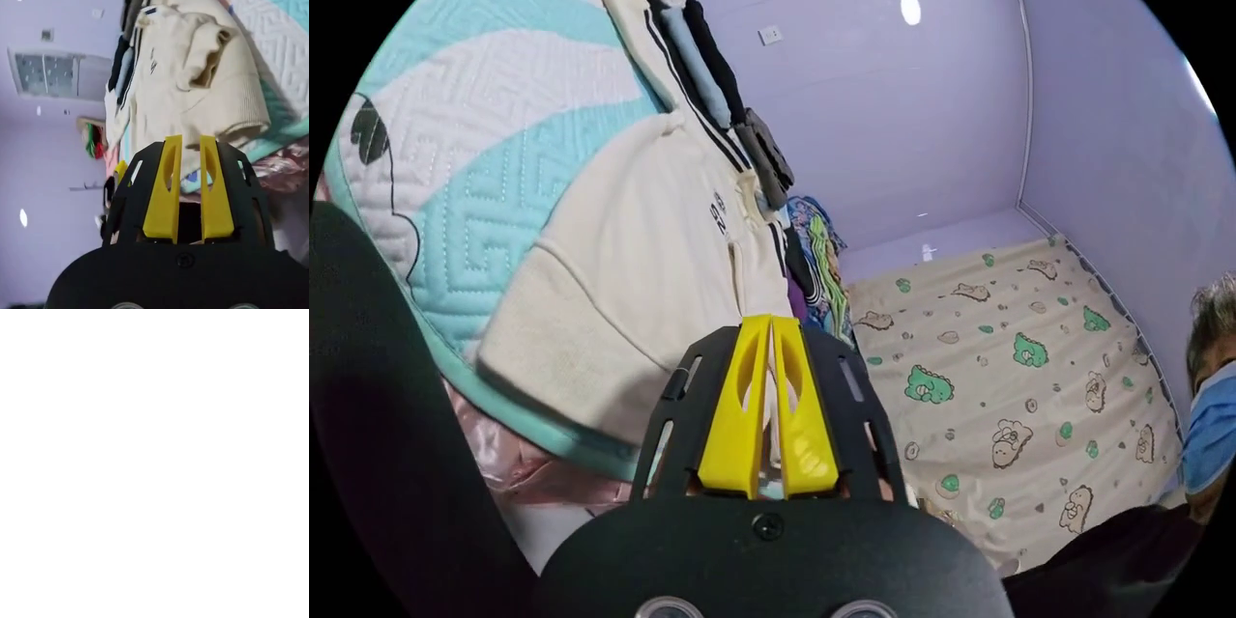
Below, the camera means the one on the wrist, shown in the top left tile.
Q: How far from the camera would you say the spot at (135,39) is? Reply in plain English.
A: Close to 2.0 ft.
Q: What's the camera depth reading for the spot at (72,186)? Reply in plain English.
A: Maybe 8.6 ft.
Q: From the camera's point of view, which is nearer: the spot at (95,238) or the spot at (72,152)? Reply in plain English.
A: The spot at (95,238), it seems.
Q: How far off is the spot at (65,121) from whoever took this picture? Reply in plain English.
A: That's 9.2 ft.
Q: Less than 14 ft between the lens and the spot at (100,118)? Reply YES or NO.
A: YES
Q: what depth is the spot at (61,207) at
Reply in plain English.
A: Close to 8.0 ft.
